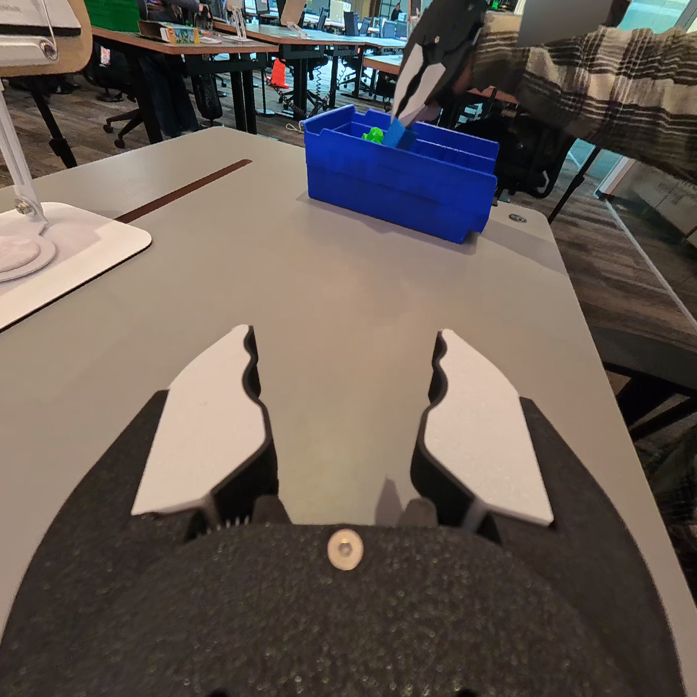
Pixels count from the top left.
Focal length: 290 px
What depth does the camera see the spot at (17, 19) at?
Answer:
~22.4 cm.
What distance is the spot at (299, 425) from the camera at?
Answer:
~22.1 cm.
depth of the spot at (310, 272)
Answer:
~35.3 cm.
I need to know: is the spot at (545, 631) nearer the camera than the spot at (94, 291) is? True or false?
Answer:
True.
